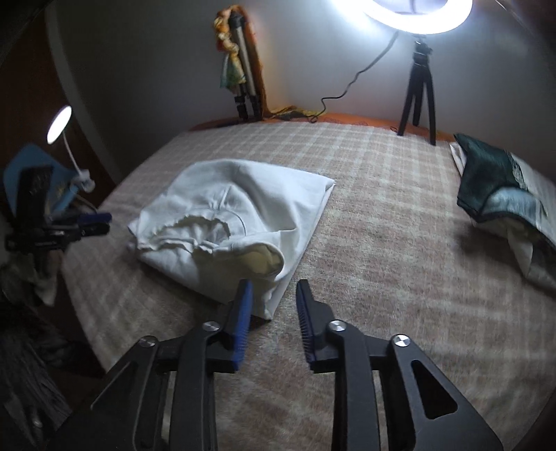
<question>how far is it pixel x=271, y=94 to the white garment at x=243, y=222
Tell me briefly.</question>
<answer>Roughly 41.8 centimeters.</answer>
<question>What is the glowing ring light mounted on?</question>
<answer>a black tripod</answer>
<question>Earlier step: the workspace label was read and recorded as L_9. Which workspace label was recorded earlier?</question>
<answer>L_9</answer>
<question>At what distance from the camera does the checked bedspread at x=382, y=243 appear? Tell me briefly.</question>
<answer>Somewhere near 20.4 centimeters.</answer>
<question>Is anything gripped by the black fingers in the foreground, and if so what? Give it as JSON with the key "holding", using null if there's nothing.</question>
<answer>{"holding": null}</answer>
<question>Say the depth of the white garment at x=243, y=222. Tell me briefly.</question>
<answer>Maybe 22.2 centimeters.</answer>
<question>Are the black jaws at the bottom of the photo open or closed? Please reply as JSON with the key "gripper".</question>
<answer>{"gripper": "open"}</answer>
